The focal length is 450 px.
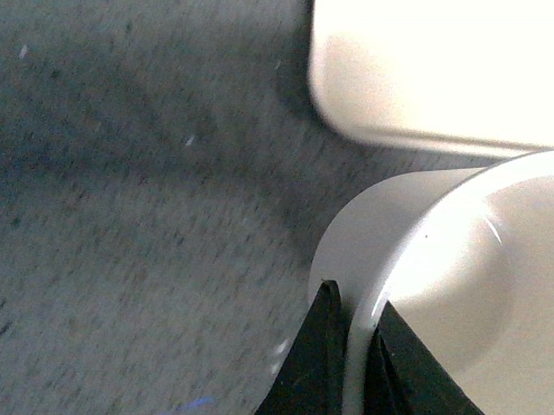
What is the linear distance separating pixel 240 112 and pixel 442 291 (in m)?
0.128

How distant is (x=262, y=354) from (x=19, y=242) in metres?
0.124

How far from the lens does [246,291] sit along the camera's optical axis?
0.705 ft

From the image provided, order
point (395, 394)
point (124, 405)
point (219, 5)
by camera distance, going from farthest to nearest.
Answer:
point (219, 5)
point (124, 405)
point (395, 394)

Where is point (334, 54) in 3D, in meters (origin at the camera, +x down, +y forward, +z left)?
(-0.080, 0.231, -0.030)

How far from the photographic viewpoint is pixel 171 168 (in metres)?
0.220

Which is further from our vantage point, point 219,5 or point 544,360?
point 219,5

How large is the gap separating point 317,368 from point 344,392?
1.1cm

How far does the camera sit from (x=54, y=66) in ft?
0.734

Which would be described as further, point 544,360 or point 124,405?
point 124,405

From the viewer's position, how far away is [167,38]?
0.747 feet

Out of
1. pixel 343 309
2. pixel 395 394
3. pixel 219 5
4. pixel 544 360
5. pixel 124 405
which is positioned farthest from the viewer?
pixel 219 5

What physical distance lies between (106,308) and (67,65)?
11.9cm

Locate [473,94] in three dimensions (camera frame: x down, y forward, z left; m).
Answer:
(-0.061, 0.234, -0.107)

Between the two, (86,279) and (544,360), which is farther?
(86,279)

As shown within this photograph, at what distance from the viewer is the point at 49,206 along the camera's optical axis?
8.49 inches

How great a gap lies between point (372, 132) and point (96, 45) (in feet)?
0.474

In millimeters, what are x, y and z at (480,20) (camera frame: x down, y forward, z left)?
(-105, 241, -114)

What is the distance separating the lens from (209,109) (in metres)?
0.225

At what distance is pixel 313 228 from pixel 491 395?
10.5 cm

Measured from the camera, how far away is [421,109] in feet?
0.756

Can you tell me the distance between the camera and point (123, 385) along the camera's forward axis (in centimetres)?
20.8

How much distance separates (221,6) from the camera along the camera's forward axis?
23.1cm
